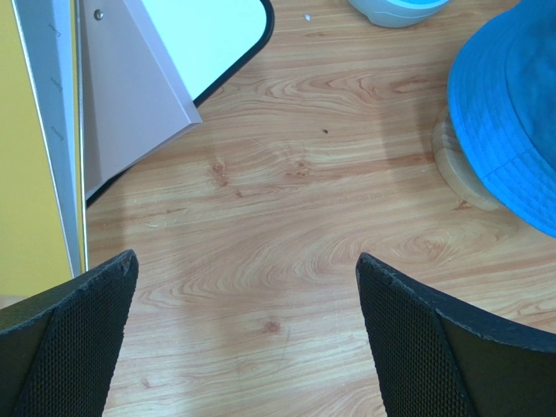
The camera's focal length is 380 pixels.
Question: Is the surface at [463, 125] or is the bare wooden tabletop seen at [289, 217] the farther one from the camera?
Answer: bare wooden tabletop seen at [289, 217]

Question: Is the surface at [402, 117] or is the surface at [139, 54] the farther one from the camera?
Answer: surface at [402, 117]

Question: Is the surface at [518, 314] or is the surface at [92, 324] the farther one from the camera?
Answer: surface at [518, 314]

Question: What's the distance from my viewpoint to the surface at [347, 325] (centimeters)?
Answer: 39.6

Question: Find the depth of the surface at [339, 200]. (Unit: centimeters)
Answer: 42.6

